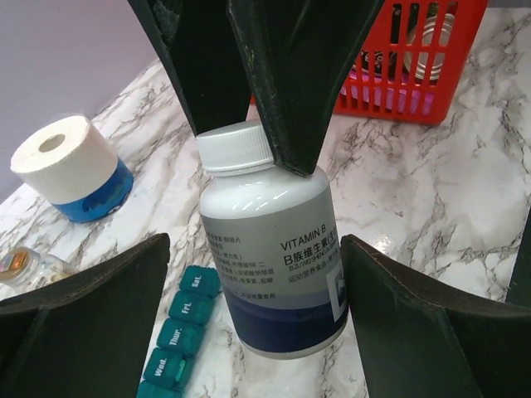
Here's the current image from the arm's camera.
Hey, quick one: which is bigger in the real world, the teal pill organizer near (x=179, y=336) or the white-capped bottle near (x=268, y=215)? The white-capped bottle.
With the camera as the reference point, is the teal pill organizer near (x=179, y=336) closer or farther than the white cap near (x=238, y=145)? Farther.
Measured against the white-capped bottle, does the teal pill organizer near (x=179, y=336) sit left or right in the frame? Left.
Looking at the teal pill organizer near (x=179, y=336), would the white-capped bottle have to come closer to the camera or go farther from it to end up there? Farther.
To get to the white-capped bottle, what vertical direction in the photo does the teal pill organizer near (x=179, y=336) need to move in? Up.
To get to the teal pill organizer near (x=179, y=336), what vertical direction in the photo does the white cap near (x=238, y=145) need to move in? Down.
